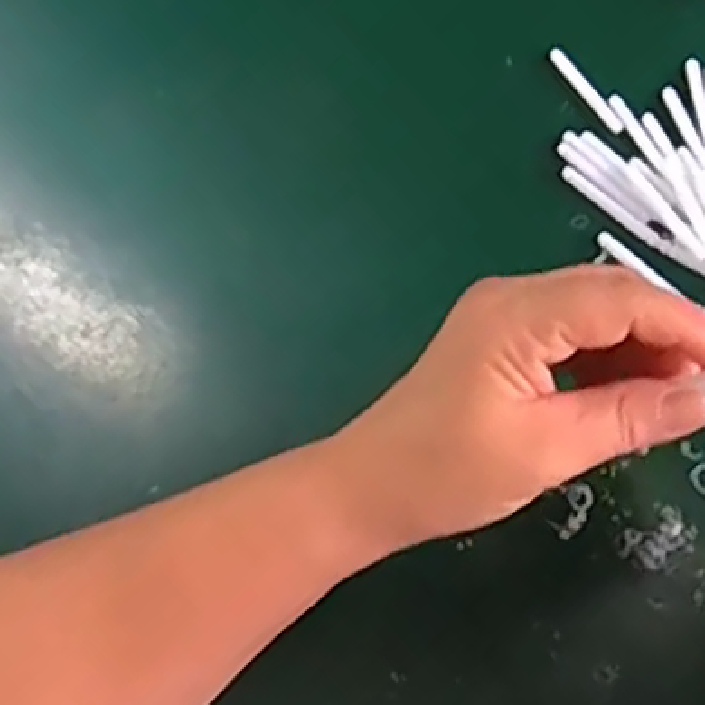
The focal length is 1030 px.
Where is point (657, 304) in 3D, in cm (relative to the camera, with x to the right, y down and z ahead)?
(9.5, -1.5, 31.4)

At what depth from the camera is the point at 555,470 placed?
32.6 centimetres

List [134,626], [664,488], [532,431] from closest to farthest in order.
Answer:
[532,431] < [134,626] < [664,488]

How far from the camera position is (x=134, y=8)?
0.589 m

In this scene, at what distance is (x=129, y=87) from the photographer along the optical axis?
22.52 inches

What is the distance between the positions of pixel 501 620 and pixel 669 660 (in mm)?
66

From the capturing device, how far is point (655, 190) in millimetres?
470

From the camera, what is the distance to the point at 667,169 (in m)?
0.474

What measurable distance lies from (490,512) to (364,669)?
0.107m

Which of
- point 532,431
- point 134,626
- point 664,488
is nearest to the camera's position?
point 532,431

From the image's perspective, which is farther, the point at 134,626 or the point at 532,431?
the point at 134,626

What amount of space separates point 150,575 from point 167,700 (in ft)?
0.145

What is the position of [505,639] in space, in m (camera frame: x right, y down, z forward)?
(0.060, 0.110, 0.405)

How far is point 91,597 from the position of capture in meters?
0.370

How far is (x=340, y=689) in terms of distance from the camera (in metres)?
0.407

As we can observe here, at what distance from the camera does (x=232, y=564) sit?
1.154ft

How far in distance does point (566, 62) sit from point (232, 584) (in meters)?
0.308

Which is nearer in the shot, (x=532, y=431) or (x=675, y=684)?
(x=532, y=431)

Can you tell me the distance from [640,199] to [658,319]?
17.4 cm

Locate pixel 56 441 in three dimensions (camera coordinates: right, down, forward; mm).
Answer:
(-121, 36, 462)

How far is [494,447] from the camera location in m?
0.322

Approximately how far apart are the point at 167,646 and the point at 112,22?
0.366 meters
